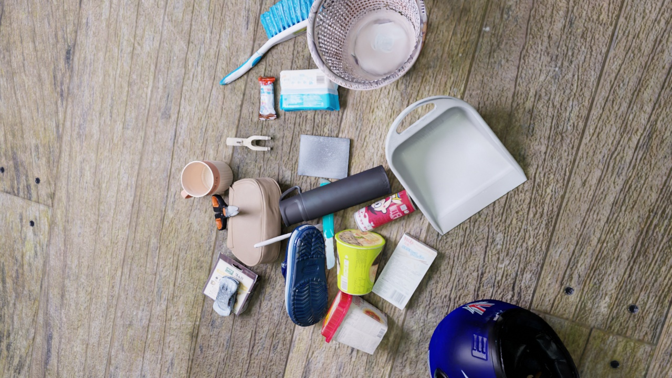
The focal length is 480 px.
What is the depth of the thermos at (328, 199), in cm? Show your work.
Edges: (279, 209), (388, 179)
Physical span across the line of sight ≈ 24.9 cm
Span in the image = √((388 − 279)² + (209 − 179)²) = 113 px
Distance from the camera = focal length × physical span ÷ span in the image = 480 × 24.9 ÷ 113 = 105.8 cm
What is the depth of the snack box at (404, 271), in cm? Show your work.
Edges: (421, 242), (387, 301)
Physical span across the line of sight ≈ 15.5 cm
Span in the image = √((421 − 387)² + (301 − 242)²) = 68 px
Distance from the camera = focal length × physical span ÷ span in the image = 480 × 15.5 ÷ 68 = 109.4 cm
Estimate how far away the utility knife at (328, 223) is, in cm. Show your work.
Edges: (325, 178), (330, 268)
Physical span across the line of sight ≈ 20.2 cm
Span in the image = √((330 − 325)² + (268 − 178)²) = 90 px
Distance from the camera = focal length × physical span ÷ span in the image = 480 × 20.2 ÷ 90 = 107.7 cm
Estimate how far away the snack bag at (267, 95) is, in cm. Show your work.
Edges: (267, 77), (267, 119)
Physical span across the line of sight ≈ 10.1 cm
Span in the image = 119 − 77 = 42 px
Distance from the camera = focal length × physical span ÷ span in the image = 480 × 10.1 ÷ 42 = 115.4 cm
